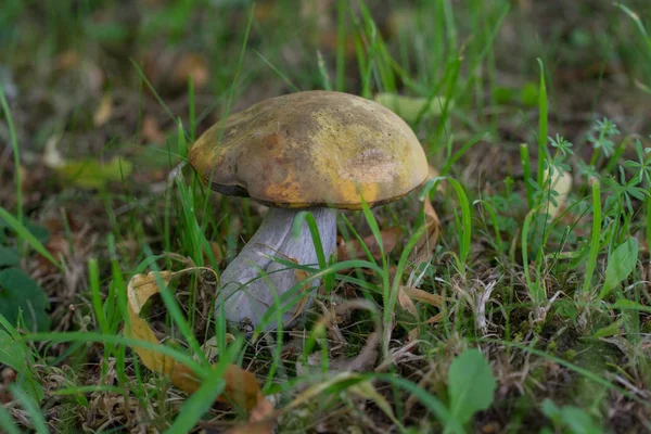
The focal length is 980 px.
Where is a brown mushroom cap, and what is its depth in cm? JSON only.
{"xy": [313, 152], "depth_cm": 44.9}
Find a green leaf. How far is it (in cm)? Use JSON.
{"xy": [470, 385], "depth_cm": 40.2}
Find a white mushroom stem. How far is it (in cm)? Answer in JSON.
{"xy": [262, 267], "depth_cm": 49.6}
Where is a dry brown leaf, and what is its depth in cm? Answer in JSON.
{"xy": [168, 365], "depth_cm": 43.5}
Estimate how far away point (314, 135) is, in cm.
45.6
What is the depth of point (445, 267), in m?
0.518
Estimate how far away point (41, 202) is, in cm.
65.8
